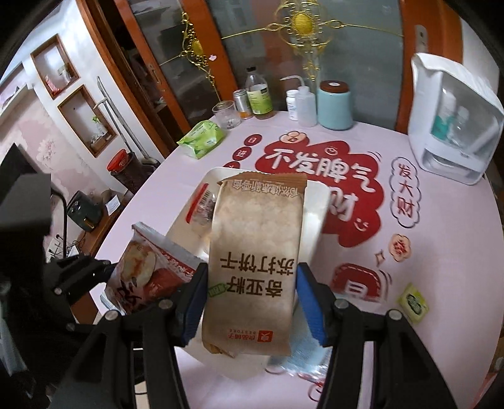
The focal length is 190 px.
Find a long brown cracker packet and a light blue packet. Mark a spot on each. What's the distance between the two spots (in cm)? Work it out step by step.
Long brown cracker packet: pixel (255, 245), depth ≈ 11.2 cm
Light blue packet: pixel (302, 355), depth ≈ 20.9 cm
Gap across the image ≈ 18.8 cm
Depth gap = 20.9 - 11.2 = 9.7 cm
Total distance = sqrt(gap across the image^2 + depth gap^2) = sqrt(18.8^2 + 9.7^2) = 21.2 cm
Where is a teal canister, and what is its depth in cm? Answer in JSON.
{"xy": [334, 103], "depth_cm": 42.7}
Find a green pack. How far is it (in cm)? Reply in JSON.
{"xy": [201, 138], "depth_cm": 56.9}
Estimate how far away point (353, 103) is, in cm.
49.6
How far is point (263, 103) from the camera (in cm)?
56.2
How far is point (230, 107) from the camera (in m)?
0.576
